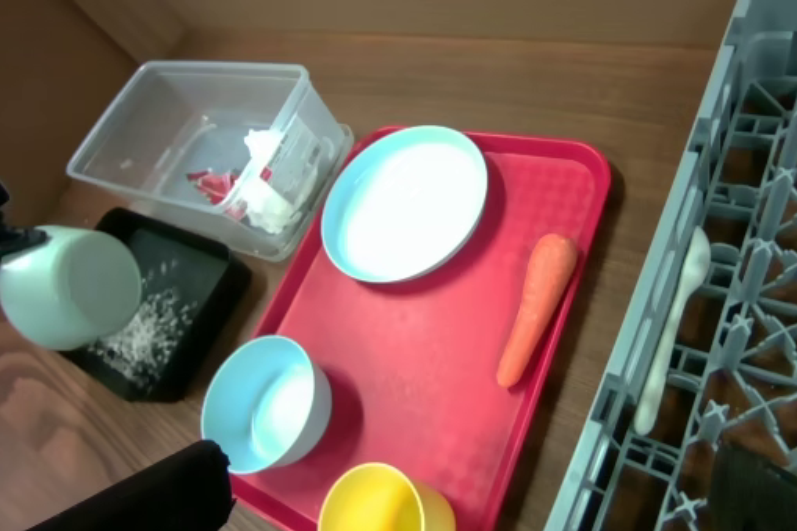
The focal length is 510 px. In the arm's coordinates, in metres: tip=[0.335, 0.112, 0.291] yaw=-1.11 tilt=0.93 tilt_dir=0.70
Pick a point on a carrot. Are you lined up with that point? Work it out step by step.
Carrot: pixel (555, 252)
Where the gripper would land if lowered vertically: (601, 517)
Gap right in the image ≈ -0.014 m
Gap up in the image ≈ 0.192 m
Image right, in the arm's axes = (cos(yaw), sin(yaw)) = (cos(-1.11), sin(-1.11)) = (0.445, -0.896)
Image up, in the arm's axes = (-sin(yaw), cos(yaw)) = (0.896, 0.445)
Move = gap right * image right + gap up * image up = -0.014 * (0.445, -0.896) + 0.192 * (0.896, 0.445) = (0.166, 0.098) m
Goal = tip + move = (0.335, 0.112) + (0.166, 0.098) = (0.501, 0.210) m
Distance to move = sqrt(0.166^2 + 0.098^2) = 0.193 m
Lined up (within 0.02 m)? 0.193 >= 0.02, so no
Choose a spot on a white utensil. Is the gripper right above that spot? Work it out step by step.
White utensil: pixel (697, 256)
Where the gripper would land if lowered vertically: (601, 517)
Gap right in the image ≈ 0.088 m
Gap up in the image ≈ 0.168 m
Image right, in the arm's axes = (cos(yaw), sin(yaw)) = (cos(-1.11), sin(-1.11)) = (0.445, -0.896)
Image up, in the arm's axes = (-sin(yaw), cos(yaw)) = (0.896, 0.445)
Move = gap right * image right + gap up * image up = 0.088 * (0.445, -0.896) + 0.168 * (0.896, 0.445) = (0.190, -0.004) m
Goal = tip + move = (0.335, 0.112) + (0.190, -0.004) = (0.525, 0.108) m
Distance to move = sqrt(0.190^2 + (-0.004)^2) = 0.190 m
Lined up (within 0.02 m)? 0.190 >= 0.02, so no
